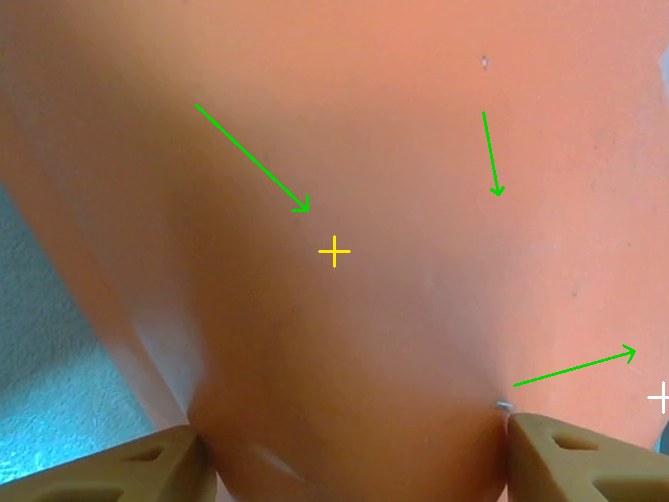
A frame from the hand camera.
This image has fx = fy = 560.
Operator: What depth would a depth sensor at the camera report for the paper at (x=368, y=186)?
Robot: about 0.070 m
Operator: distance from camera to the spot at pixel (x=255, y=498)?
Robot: about 0.084 m
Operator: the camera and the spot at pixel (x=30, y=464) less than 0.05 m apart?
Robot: nope
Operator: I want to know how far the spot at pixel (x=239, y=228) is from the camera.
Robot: about 0.064 m
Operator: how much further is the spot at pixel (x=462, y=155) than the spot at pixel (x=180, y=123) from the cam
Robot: about 0.021 m
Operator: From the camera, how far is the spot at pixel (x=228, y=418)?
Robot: about 0.077 m
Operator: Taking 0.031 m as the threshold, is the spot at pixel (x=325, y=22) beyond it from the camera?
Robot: yep
